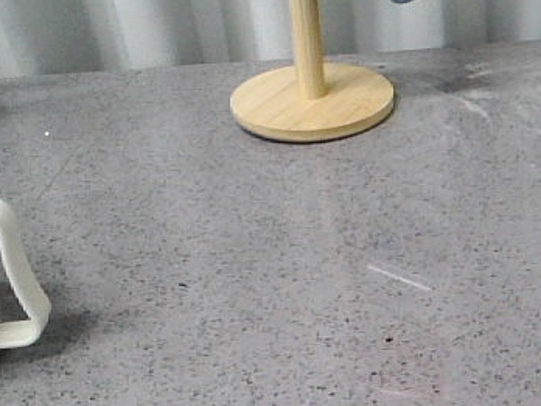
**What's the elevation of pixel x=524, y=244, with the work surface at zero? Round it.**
It's 0 cm up.

